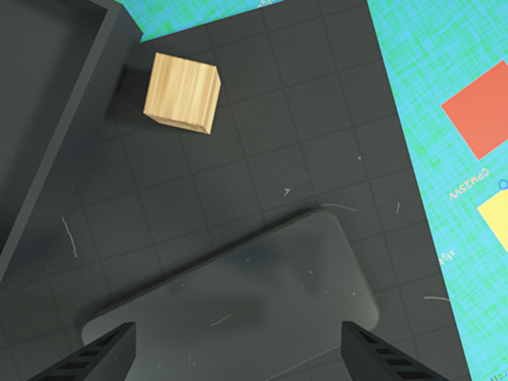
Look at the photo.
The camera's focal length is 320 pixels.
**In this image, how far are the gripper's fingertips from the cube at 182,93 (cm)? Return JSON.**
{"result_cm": 11.3}

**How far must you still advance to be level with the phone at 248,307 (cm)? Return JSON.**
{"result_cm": 3.6}

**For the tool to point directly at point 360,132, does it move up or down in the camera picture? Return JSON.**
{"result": "up"}

